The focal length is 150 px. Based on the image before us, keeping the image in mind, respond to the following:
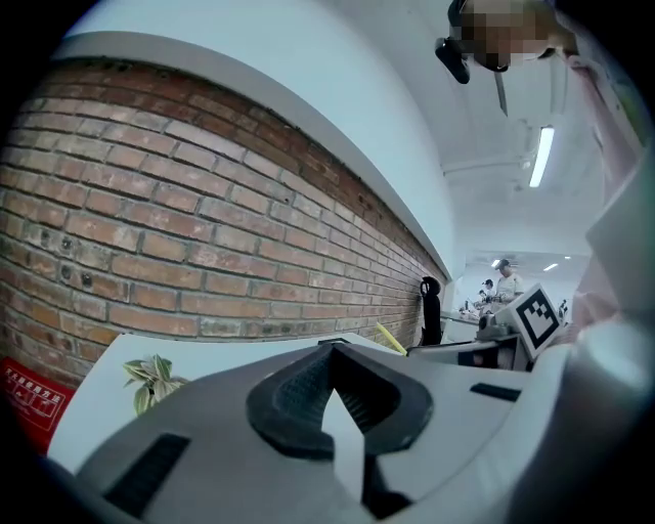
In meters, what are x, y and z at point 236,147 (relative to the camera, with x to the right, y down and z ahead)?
(-0.258, -0.327, 0.333)

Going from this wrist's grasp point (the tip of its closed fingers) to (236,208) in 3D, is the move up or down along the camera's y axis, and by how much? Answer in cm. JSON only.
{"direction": "up", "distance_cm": 20.1}

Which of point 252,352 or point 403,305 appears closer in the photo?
point 252,352

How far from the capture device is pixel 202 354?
26.0cm

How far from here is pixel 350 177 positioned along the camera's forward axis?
2.103 feet

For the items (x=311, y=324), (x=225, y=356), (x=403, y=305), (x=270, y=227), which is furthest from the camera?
(x=403, y=305)

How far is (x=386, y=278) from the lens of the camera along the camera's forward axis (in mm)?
892

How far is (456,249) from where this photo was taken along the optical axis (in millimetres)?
2613

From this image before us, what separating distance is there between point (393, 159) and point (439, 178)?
147.1 centimetres

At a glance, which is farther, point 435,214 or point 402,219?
point 435,214

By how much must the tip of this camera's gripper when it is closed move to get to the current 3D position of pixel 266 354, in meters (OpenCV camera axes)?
(-0.171, 0.183, 0.244)

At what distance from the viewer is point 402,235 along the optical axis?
103.5 centimetres

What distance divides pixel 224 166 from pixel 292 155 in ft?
0.74

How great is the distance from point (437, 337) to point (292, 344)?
3.855ft

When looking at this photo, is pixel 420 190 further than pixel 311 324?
Yes

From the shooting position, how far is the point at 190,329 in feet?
0.94

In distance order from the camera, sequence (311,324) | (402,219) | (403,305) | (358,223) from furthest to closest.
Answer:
(403,305) → (402,219) → (358,223) → (311,324)

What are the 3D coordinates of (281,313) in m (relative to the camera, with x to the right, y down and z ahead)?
(-0.147, 0.154, 0.459)

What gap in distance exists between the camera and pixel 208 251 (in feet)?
1.05

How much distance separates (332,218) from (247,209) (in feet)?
1.02

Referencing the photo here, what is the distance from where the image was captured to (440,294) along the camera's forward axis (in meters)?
2.32

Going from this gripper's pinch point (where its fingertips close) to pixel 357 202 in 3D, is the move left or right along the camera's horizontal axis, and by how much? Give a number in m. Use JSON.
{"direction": "right", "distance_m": 0.124}

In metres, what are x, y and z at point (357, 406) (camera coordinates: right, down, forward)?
(0.017, 0.087, 0.073)

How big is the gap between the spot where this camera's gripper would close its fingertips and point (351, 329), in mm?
640

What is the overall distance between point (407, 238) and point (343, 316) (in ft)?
2.70

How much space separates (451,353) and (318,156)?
0.67m

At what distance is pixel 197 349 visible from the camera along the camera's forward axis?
0.27m
